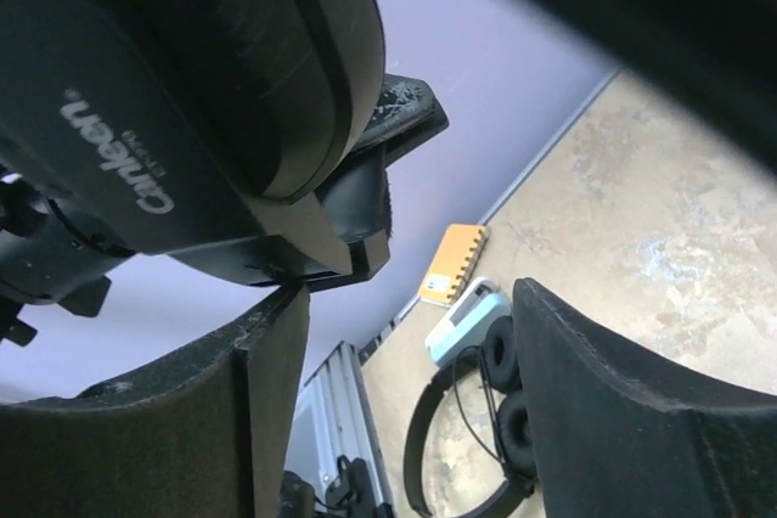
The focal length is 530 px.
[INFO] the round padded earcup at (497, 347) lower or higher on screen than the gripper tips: lower
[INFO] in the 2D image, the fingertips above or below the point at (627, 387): above
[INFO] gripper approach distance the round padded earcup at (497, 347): 13.7cm
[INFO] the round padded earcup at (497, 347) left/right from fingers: 7.6cm right
